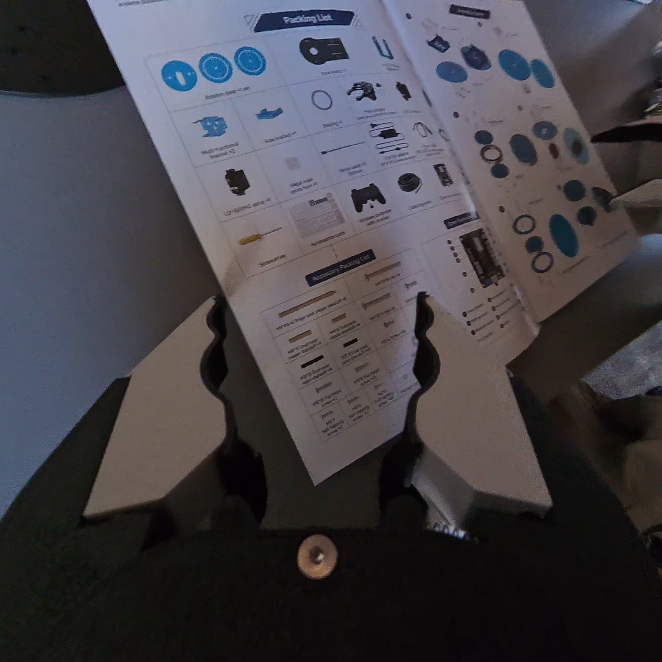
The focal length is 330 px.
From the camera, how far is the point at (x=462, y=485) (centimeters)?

roughly 6.4 centimeters

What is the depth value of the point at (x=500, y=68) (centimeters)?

roughly 30.2 centimeters

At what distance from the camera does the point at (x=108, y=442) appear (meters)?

roughly 0.070 meters

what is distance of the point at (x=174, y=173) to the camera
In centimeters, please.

roughly 15.4 centimeters

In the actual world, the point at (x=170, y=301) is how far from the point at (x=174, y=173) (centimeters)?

roughly 6.3 centimeters

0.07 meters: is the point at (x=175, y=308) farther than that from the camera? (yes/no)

yes

